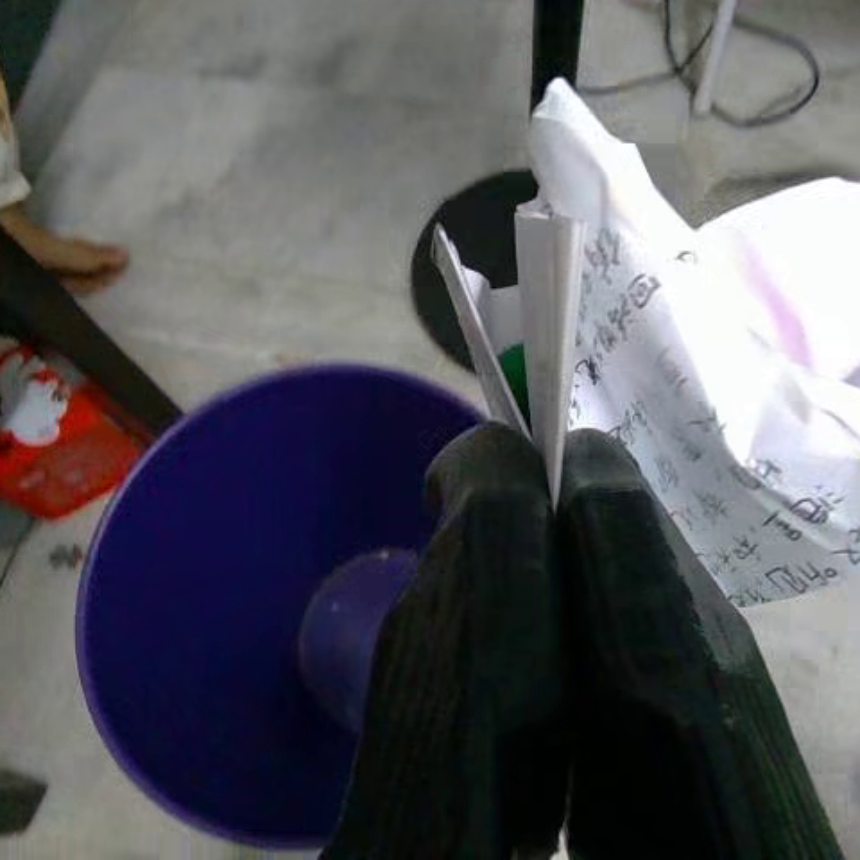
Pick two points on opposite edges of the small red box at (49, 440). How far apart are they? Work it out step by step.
Actual size ≈ 16.3 cm
Edges: (5, 353), (81, 503)
Size in the image = √((81 − 5)² + (503 − 353)²) = 168 px
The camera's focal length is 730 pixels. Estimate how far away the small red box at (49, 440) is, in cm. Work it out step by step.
Distance from the camera = focal length × actual size / size in the image = 730 × 16.3 / 168 = 70.8 cm
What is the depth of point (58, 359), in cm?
56.0
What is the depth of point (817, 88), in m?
0.917
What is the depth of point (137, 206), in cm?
88.6
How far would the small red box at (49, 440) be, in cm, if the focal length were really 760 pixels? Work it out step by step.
Distance from the camera = focal length × actual size / size in the image = 760 × 16.3 / 168 = 73.7 cm
